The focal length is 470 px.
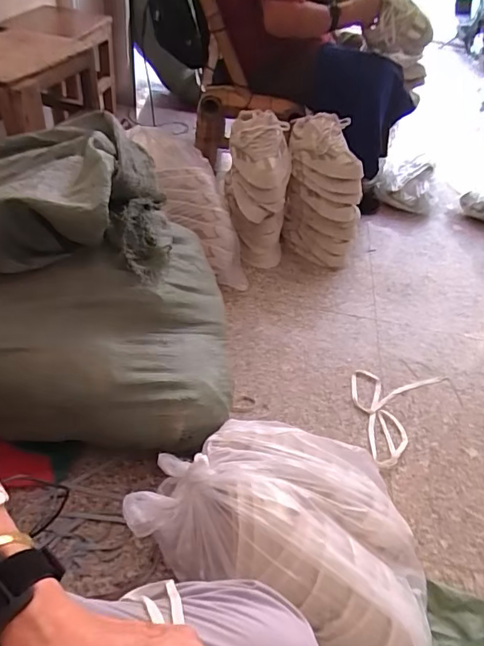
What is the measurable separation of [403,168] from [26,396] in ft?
5.127

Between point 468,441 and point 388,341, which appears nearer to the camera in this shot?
point 468,441

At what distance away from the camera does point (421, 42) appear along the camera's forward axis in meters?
1.503

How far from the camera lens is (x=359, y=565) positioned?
623mm

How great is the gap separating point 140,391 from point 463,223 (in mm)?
1458

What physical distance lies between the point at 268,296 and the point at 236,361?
0.847 feet

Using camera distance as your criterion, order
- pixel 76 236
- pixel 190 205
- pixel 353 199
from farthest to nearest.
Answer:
pixel 353 199 → pixel 190 205 → pixel 76 236

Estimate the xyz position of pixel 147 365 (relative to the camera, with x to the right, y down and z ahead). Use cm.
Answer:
(-15.3, 6.9, 76.2)

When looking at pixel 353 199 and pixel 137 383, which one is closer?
pixel 137 383

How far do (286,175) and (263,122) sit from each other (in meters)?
0.145

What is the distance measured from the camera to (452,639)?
72.4 cm

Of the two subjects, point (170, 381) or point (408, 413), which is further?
point (408, 413)

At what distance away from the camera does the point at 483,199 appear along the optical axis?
167.8 centimetres

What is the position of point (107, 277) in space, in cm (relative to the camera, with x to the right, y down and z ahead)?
(-21.5, -7.2, 75.4)

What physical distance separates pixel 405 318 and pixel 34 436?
3.157ft

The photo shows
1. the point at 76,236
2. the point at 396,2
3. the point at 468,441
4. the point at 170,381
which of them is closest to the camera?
the point at 76,236

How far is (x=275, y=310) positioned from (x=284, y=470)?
1.980 feet

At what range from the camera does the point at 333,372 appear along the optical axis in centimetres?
110.8

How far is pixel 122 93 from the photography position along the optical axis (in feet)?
5.681

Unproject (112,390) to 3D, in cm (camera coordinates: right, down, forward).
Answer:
(-19.9, 10.3, 72.9)

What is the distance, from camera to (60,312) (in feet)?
2.426

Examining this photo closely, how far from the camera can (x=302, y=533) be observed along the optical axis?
62.6cm

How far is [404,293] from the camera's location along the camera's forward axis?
4.498 ft
